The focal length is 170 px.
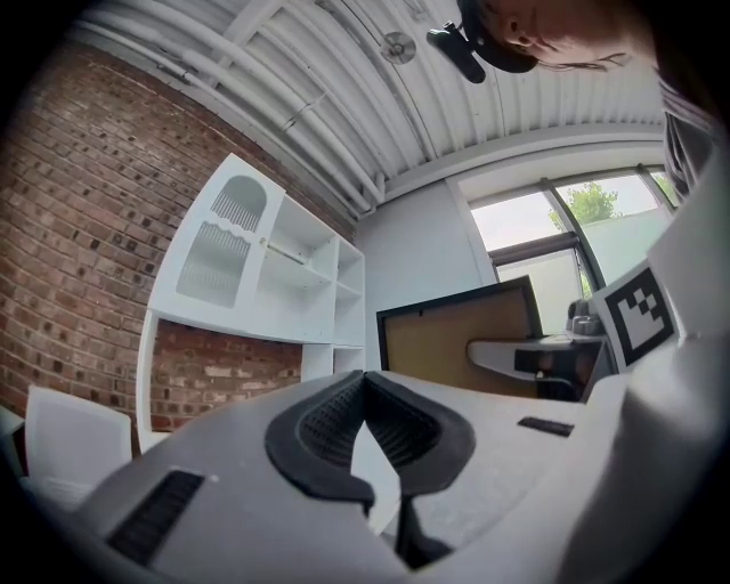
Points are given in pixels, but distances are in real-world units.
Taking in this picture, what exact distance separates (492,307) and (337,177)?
1.473 meters

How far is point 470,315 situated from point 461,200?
1560mm

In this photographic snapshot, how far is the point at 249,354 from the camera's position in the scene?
28.58 inches

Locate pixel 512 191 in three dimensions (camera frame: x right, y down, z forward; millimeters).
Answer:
(1574, -1056, 1348)

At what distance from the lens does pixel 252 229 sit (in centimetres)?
55.8

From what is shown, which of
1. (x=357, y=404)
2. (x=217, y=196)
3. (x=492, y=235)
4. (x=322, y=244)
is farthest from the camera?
(x=492, y=235)

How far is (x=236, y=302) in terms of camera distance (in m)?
0.469

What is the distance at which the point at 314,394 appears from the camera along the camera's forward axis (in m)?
0.076

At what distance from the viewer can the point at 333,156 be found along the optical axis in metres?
1.206

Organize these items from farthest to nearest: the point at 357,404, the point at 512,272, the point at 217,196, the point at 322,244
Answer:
the point at 512,272
the point at 322,244
the point at 217,196
the point at 357,404

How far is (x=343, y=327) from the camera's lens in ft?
3.697

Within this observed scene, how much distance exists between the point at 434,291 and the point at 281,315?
3.456 feet

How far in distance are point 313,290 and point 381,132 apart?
4.939ft

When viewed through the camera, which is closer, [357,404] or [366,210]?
[357,404]

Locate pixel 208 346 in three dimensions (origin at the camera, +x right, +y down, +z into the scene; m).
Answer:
(-0.682, 0.246, 0.574)

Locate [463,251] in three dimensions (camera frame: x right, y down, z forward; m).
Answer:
(0.756, -0.295, 1.200)

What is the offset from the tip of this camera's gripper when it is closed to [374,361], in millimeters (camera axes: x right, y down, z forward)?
(71, 533, 1241)

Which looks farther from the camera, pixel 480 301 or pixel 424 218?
pixel 424 218

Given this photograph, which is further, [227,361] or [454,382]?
[227,361]

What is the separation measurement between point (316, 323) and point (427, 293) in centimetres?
84.8

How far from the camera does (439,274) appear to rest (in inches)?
49.74

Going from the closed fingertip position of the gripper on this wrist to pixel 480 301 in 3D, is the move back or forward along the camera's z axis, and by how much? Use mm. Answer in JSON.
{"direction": "forward", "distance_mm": 61}

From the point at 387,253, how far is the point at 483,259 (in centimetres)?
82.9

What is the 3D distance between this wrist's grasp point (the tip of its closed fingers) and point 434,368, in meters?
0.121

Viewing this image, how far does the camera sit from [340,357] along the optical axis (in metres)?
1.103

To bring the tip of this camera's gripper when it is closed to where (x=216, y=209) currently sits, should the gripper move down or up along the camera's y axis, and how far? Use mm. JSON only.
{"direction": "up", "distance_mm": 329}

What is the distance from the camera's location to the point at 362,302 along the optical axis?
112.6 centimetres
